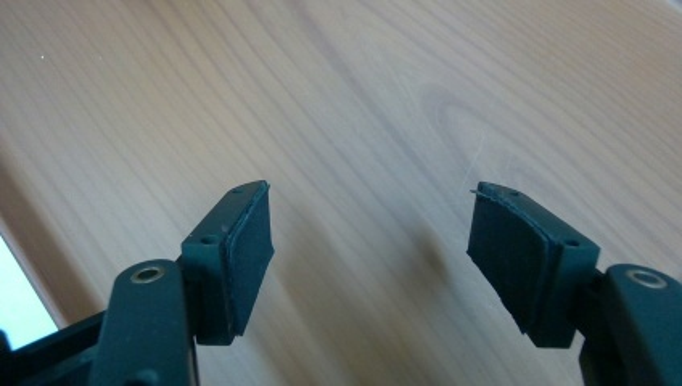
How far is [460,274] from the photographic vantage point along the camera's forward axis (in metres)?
0.118

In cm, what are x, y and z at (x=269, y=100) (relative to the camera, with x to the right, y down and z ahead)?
(-2.7, -3.5, 13.4)

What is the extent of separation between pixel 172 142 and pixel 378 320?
0.097 metres

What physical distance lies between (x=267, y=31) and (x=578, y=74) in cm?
12.7

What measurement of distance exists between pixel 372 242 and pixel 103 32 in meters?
0.137

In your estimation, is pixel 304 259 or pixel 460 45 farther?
pixel 460 45

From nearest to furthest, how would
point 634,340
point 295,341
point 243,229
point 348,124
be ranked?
point 634,340 → point 243,229 → point 295,341 → point 348,124

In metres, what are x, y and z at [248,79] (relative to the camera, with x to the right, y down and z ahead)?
(-0.036, -0.044, 0.137)

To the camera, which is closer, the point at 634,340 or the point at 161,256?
the point at 634,340

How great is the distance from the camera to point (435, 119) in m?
0.133

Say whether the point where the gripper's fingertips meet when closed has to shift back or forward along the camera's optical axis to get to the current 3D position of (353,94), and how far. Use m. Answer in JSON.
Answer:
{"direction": "forward", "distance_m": 0.023}

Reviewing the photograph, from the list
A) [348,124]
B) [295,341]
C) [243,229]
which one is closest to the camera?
[243,229]

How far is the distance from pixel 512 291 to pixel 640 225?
0.081 m

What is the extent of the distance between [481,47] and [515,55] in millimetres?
14

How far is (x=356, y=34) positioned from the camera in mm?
143

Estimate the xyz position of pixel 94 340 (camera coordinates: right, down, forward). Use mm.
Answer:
(-43, 26, 60)

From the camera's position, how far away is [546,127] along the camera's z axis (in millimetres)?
133

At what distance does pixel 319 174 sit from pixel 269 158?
0.019 m

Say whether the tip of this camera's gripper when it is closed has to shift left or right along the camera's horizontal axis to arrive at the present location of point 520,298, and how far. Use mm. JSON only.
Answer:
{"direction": "right", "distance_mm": 31}

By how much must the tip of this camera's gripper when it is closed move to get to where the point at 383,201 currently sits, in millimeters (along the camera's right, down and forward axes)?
(6, -3, 12)

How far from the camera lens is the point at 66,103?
0.435 ft

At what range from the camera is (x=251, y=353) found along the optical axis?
110mm

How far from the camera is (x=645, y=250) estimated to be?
12.1cm

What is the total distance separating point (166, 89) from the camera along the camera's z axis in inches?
5.32

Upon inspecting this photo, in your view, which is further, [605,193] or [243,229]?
[605,193]

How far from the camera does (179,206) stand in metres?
0.123

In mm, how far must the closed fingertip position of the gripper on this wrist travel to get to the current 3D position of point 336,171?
23
